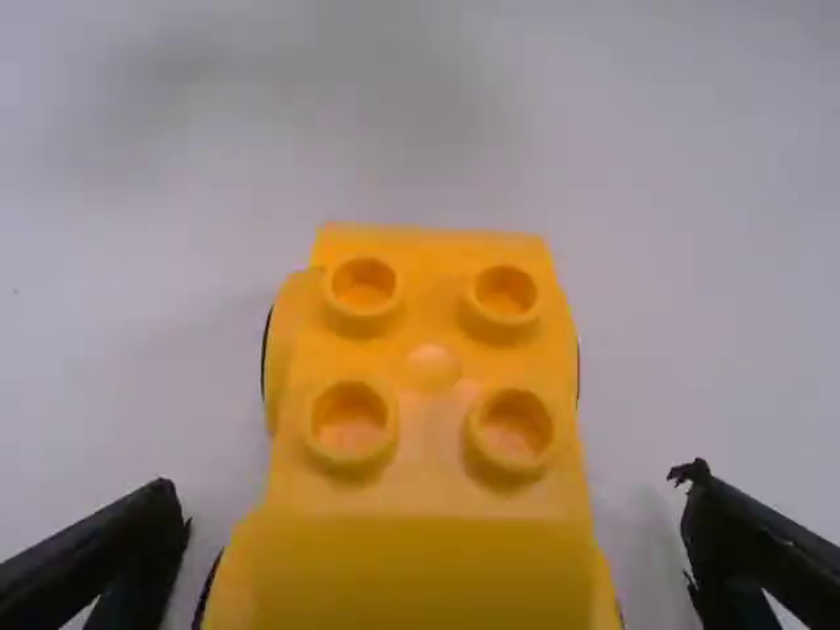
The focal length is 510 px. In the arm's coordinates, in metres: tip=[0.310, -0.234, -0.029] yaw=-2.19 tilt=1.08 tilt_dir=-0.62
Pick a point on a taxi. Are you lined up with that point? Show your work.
Taxi: pixel (428, 433)
Spot straight below the gripper: (433, 506)
Error right in the image ≈ -0.001 m
Error up in the image ≈ -0.001 m
Image right, in the arm's axes = (cos(yaw), sin(yaw)) = (cos(-2.19), sin(-2.19)) = (-0.580, -0.814)
Image up, in the arm's axes = (-sin(yaw), cos(yaw)) = (0.814, -0.580)
Move = error right * image right + error up * image up = -0.001 * (-0.580, -0.814) + (-0.001) * (0.814, -0.580) = (0.000, 0.001) m
New position = tip + move = (0.310, -0.234) + (0.000, 0.001) = (0.310, -0.233) m
Length of the move = sqrt(0.000^2 + 0.001^2) = 0.001 m
Lined up (within 0.02 m)? 0.001 < 0.02, so yes
